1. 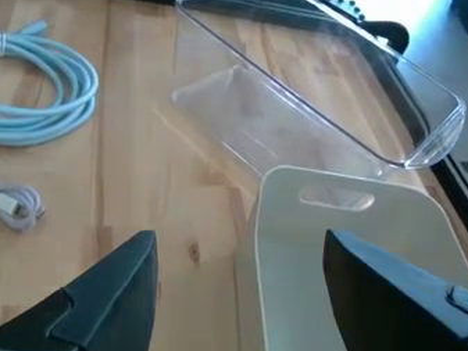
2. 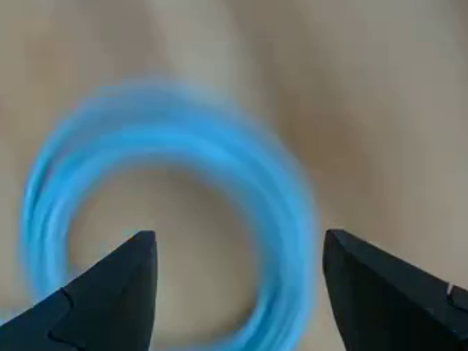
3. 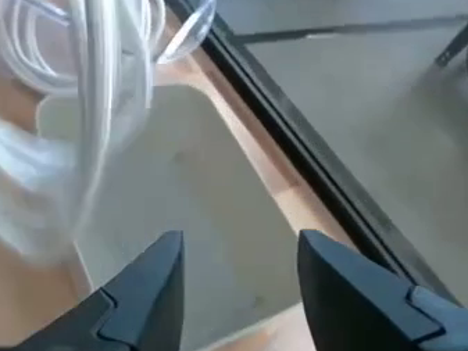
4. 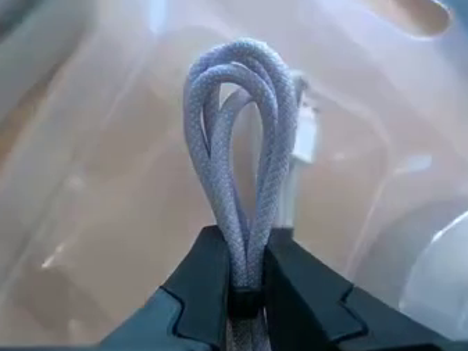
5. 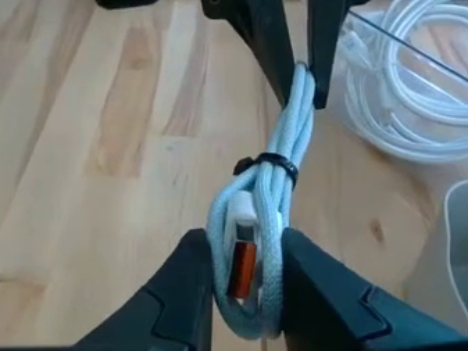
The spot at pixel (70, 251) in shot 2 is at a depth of 8.7 inches.
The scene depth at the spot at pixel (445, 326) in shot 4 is 6.5 inches.
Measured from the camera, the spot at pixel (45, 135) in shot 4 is 6.9 inches away.
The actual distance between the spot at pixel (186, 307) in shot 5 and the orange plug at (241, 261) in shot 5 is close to 1.2 inches.
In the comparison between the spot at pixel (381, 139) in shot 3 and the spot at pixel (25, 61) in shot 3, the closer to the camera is the spot at pixel (25, 61) in shot 3.
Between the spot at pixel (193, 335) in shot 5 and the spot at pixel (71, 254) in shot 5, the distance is 9.8 inches.
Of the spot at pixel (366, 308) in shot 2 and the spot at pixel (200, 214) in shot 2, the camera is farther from the spot at pixel (200, 214) in shot 2.
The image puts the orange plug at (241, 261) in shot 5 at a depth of 3.8 inches.
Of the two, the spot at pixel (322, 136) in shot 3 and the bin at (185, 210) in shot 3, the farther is the spot at pixel (322, 136) in shot 3.
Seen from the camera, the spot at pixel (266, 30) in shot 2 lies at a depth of 7.4 inches.
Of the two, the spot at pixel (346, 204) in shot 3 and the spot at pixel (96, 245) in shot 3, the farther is the spot at pixel (346, 204) in shot 3.
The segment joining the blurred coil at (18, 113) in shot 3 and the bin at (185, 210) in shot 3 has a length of 6.5 inches.
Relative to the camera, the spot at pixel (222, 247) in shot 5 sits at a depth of 3.9 inches.
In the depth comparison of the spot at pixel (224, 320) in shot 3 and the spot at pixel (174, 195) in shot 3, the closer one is the spot at pixel (224, 320) in shot 3.
